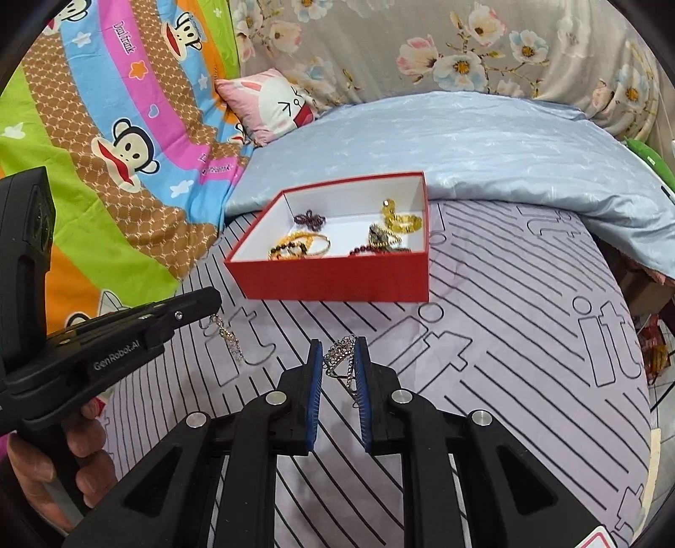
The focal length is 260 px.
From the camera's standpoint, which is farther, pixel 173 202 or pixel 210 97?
pixel 210 97

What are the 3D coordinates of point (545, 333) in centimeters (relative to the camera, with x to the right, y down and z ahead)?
(19.4, 4.7, 18.6)

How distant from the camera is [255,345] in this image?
10.83 inches

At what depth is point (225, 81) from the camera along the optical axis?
27.33 inches

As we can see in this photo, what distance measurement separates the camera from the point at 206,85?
2.026 ft

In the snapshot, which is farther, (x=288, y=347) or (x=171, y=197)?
(x=171, y=197)

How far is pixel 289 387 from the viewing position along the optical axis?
0.279 ft

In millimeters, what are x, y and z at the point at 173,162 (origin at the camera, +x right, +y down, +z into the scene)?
(-441, -324, 537)

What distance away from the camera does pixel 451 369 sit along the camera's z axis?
20.0 centimetres

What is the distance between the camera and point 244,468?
47mm

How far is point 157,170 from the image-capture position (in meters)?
0.49

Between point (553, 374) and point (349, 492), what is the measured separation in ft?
0.64

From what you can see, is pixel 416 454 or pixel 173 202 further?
pixel 173 202

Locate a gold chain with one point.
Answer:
(228, 337)

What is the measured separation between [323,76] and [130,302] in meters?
1.11

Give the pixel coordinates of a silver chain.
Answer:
[340, 358]

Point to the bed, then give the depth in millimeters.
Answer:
(506, 358), 187 millimeters

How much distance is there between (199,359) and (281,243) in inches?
8.43

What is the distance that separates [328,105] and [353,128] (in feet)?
1.51

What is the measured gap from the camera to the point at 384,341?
0.24 metres
